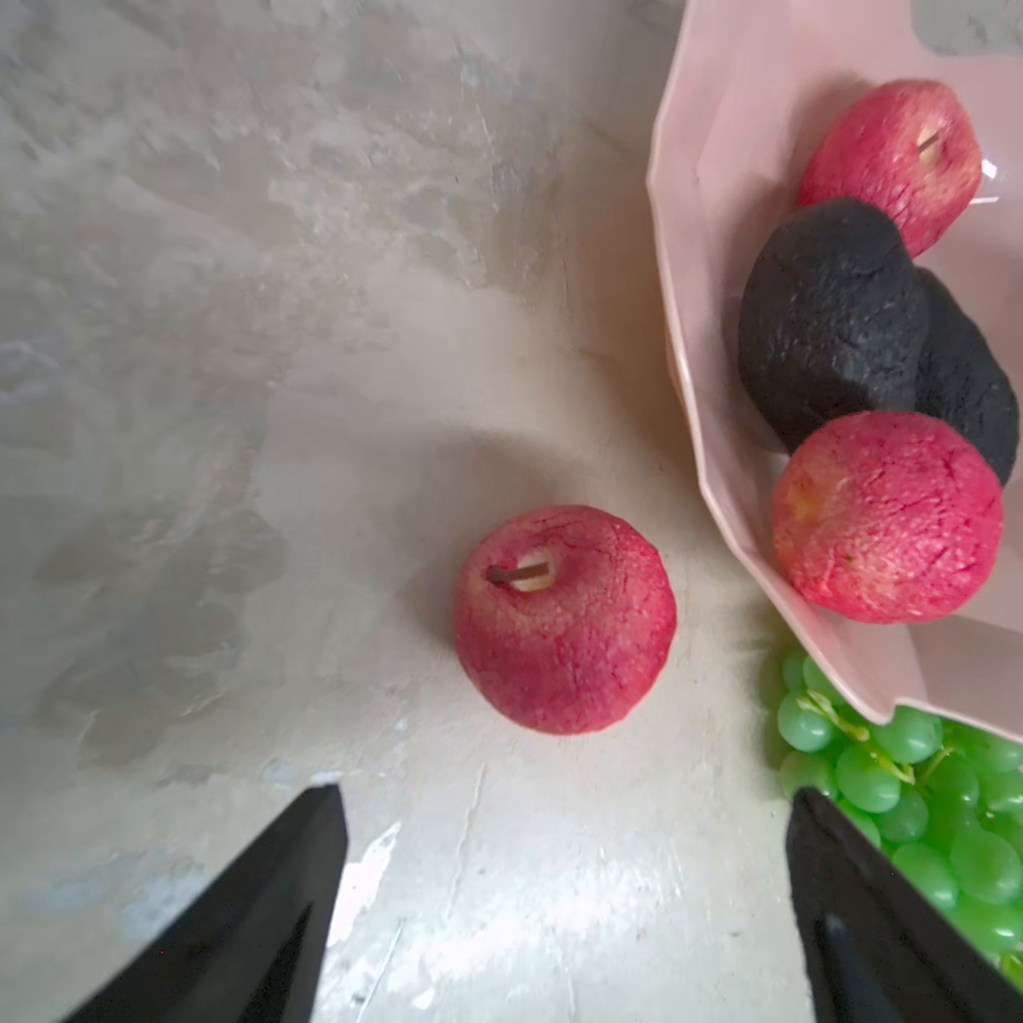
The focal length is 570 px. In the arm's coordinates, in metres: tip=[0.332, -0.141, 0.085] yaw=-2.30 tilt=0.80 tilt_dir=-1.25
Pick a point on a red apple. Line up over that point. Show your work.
Red apple: pixel (568, 612)
Going straight down, the gripper lands at: (437, 745)
Gap right in the picture ≈ 0.012 m
Gap up in the picture ≈ 0.033 m
Picture right, in the arm's axes = (cos(yaw), sin(yaw)) = (cos(-2.30), sin(-2.30)) = (-0.666, -0.746)
Picture up, in the arm's axes = (-sin(yaw), cos(yaw)) = (0.746, -0.666)
Move = gap right × picture right + gap up × picture up = 0.012 × (-0.666, -0.746) + 0.033 × (0.746, -0.666) = (0.017, -0.031) m
Goal = tip + move = (0.332, -0.141) + (0.017, -0.031) = (0.349, -0.172) m
Distance to move = √(0.017² + (-0.031)²) = 0.035 m
Lined up to begin with (within 0.02 m)? 0.035 ≥ 0.02, so no
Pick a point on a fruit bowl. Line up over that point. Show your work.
Fruit bowl: pixel (772, 61)
Going straight down, the gripper lands at: (437, 745)
Gap right in the picture ≈ 0.094 m
Gap up in the picture ≈ 0.207 m
Picture right, in the arm's axes = (cos(yaw), sin(yaw)) = (cos(-2.30), sin(-2.30)) = (-0.666, -0.746)
Picture up, in the arm's axes = (-sin(yaw), cos(yaw)) = (0.746, -0.666)
Move = gap right × picture right + gap up × picture up = 0.094 × (-0.666, -0.746) + 0.207 × (0.746, -0.666) = (0.092, -0.208) m
Goal = tip + move = (0.332, -0.141) + (0.092, -0.208) = (0.424, -0.349) m
Distance to move = √(0.092² + (-0.208)²) = 0.227 m
Lined up to begin with (within 0.02 m)? 0.227 ≥ 0.02, so no
